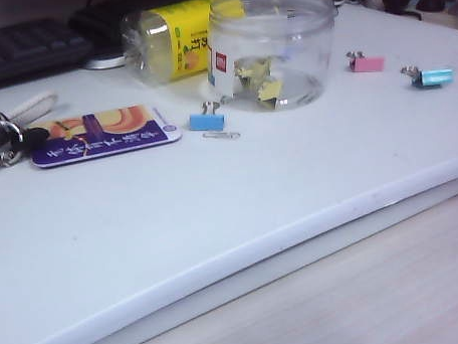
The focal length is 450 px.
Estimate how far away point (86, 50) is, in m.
0.459
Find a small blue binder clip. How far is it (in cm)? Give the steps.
Location: (204, 122)
Edges: (190, 116), (223, 116)
Size in the image = 223 - 190 = 33 px
Physical size ~ 2.5 cm
Depth = focal length * physical size / size in the image = 450 * 2.5 / 33 = 34.1 cm
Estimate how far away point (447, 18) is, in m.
0.611
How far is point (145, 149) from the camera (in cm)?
33.5
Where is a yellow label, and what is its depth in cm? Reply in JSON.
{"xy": [186, 18], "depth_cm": 40.3}
